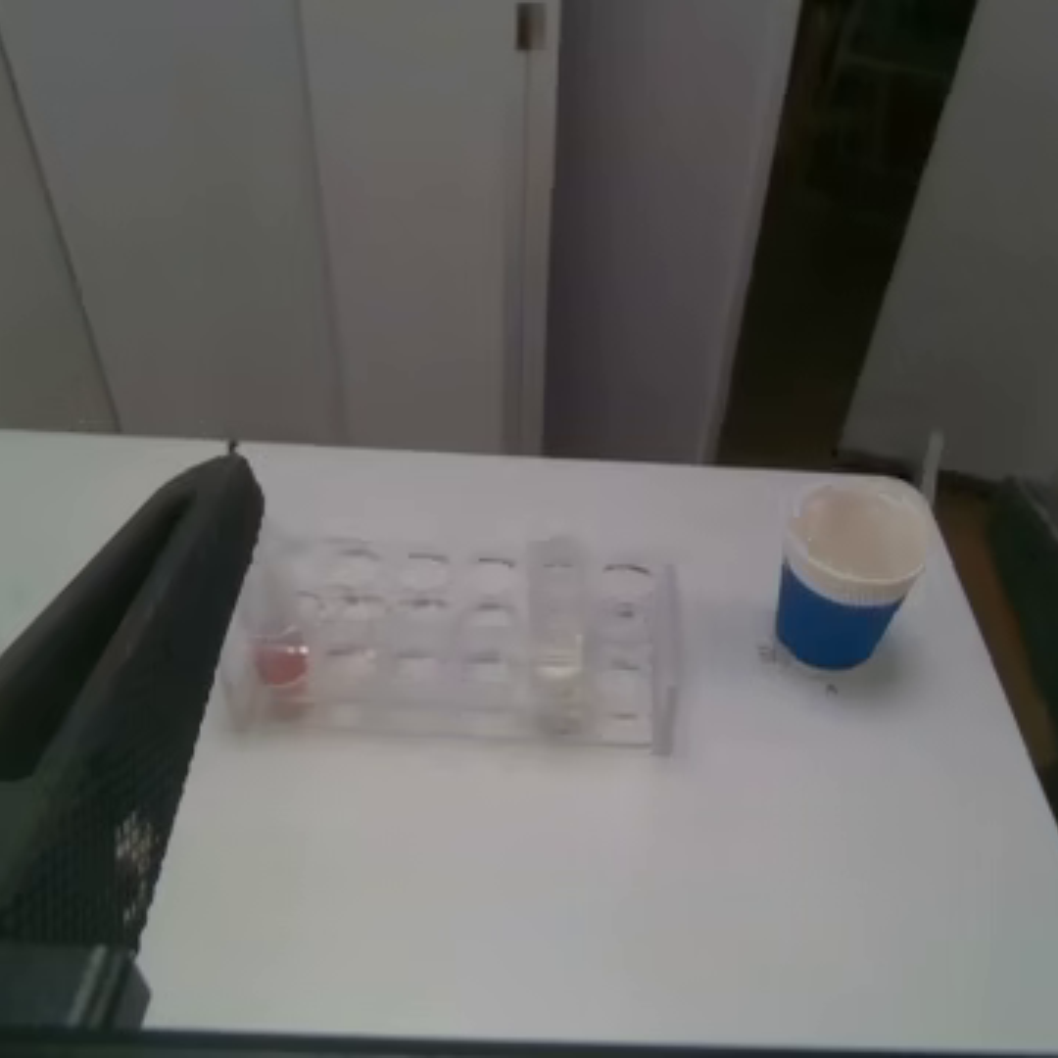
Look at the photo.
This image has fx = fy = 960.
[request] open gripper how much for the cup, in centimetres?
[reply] About 6.6 cm
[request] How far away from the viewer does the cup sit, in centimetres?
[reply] About 52.6 cm
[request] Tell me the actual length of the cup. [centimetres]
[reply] About 10.9 cm
